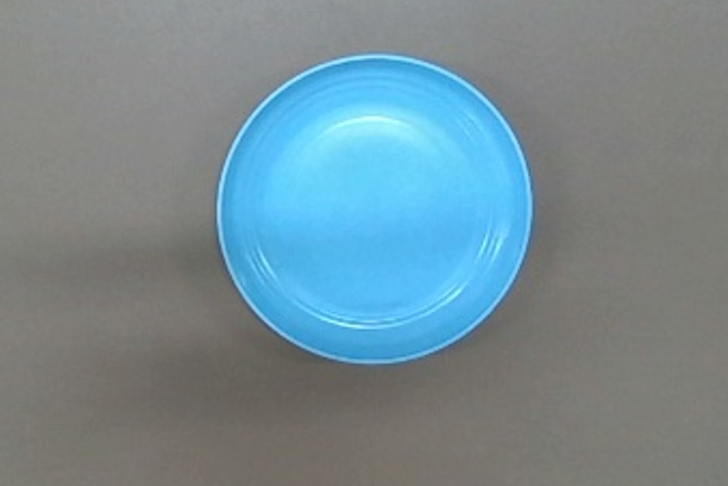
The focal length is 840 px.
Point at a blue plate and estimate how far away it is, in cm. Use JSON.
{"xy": [376, 183], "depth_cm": 53.6}
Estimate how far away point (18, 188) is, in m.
0.546
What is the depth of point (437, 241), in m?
0.541
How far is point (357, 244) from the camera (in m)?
0.543
